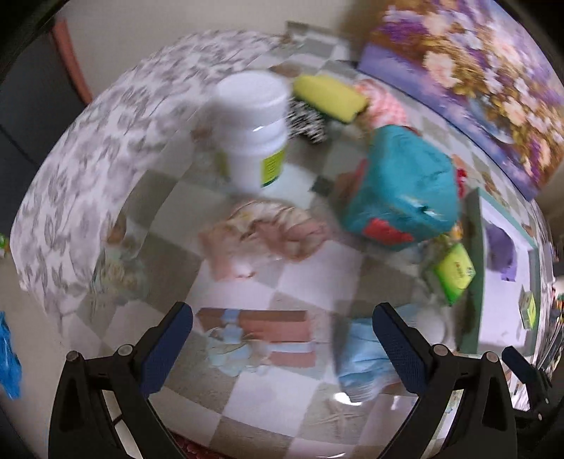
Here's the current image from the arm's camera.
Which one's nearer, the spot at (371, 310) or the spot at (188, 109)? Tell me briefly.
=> The spot at (371, 310) is nearer the lens.
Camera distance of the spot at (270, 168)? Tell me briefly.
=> 16.8 centimetres.
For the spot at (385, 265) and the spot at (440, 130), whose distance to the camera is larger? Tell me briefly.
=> The spot at (440, 130) is the more distant one.
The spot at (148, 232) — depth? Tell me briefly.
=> It's roughly 18.2 centimetres from the lens.
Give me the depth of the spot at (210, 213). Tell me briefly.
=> Its depth is about 19.3 centimetres.
